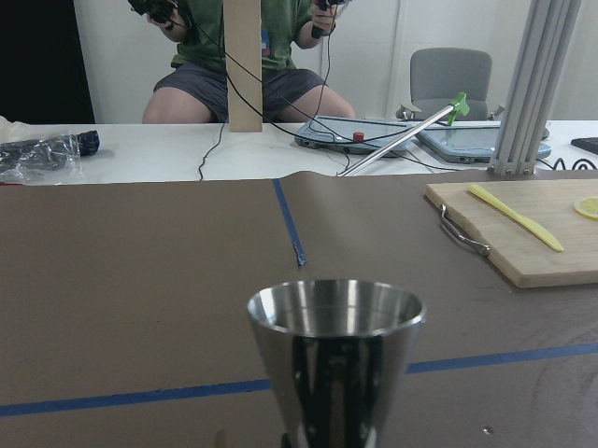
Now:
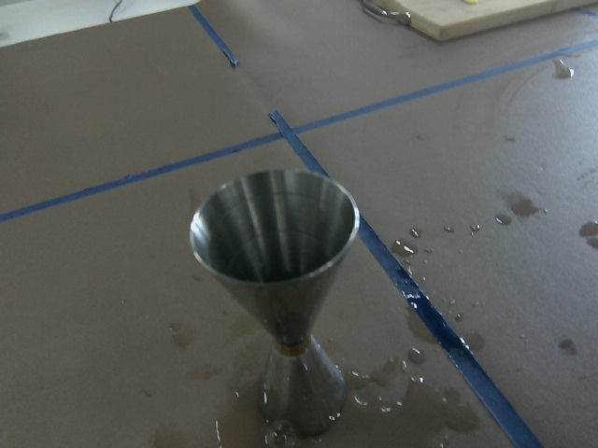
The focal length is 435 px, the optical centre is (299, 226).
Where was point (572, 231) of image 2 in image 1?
out of view
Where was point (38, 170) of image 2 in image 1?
[76, 352]
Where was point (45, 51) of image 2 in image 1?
[131, 200]
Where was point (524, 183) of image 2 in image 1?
out of view
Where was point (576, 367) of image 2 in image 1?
out of view
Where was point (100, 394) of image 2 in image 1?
out of view
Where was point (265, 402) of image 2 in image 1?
out of view
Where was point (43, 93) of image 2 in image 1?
[113, 251]
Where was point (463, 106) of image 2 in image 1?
[542, 393]
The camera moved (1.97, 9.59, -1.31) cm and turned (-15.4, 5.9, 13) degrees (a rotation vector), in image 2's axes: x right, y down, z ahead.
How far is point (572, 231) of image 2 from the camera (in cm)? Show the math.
In image 1: out of view, so can't triangulate
Depth by eye ≈ 26.1 cm
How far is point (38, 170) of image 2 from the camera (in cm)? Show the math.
In image 1: (76, 352)
Lens distortion: small
Without the rotation = (76, 352) rotated by (15.4, -5.9, -13) degrees = (53, 287)
Shift in y = 287 − 170 = 117 px
Pixels from centre = 287 − 226 = 61 px
Depth = (focal length × move down − pixels from centre × move ahead) ÷ shift = (435 × 9.59 − 61 × (-1.31)) ÷ 117 = (4171.65 − (-79.91)) ÷ 117 = 4251.56 ÷ 117 = 36.3 cm
